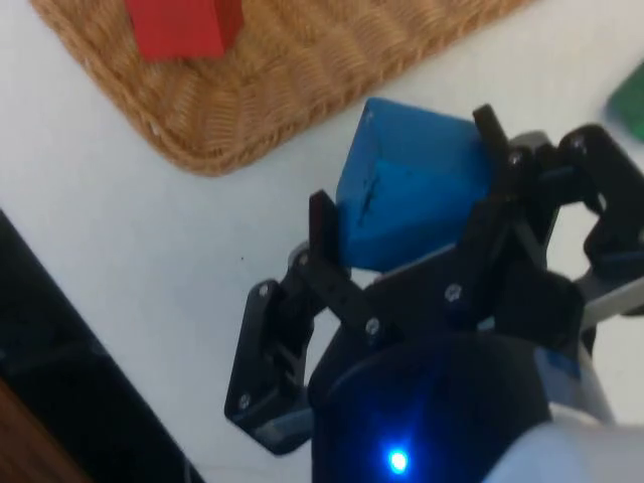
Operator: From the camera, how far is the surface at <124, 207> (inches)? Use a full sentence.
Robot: The z-distance from the camera to the surface at <124, 207> is 19.6 in.
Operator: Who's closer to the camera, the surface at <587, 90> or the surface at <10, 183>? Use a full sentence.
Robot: Between the surface at <10, 183> and the surface at <587, 90>, the nearer to the camera turns out to be the surface at <587, 90>.
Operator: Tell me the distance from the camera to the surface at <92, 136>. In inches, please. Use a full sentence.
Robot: The estimated depth of the surface at <92, 136> from the camera is 18.2 in.
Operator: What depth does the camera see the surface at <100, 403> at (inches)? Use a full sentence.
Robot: From the viewpoint of this photo, the surface at <100, 403> is 69.8 in away.
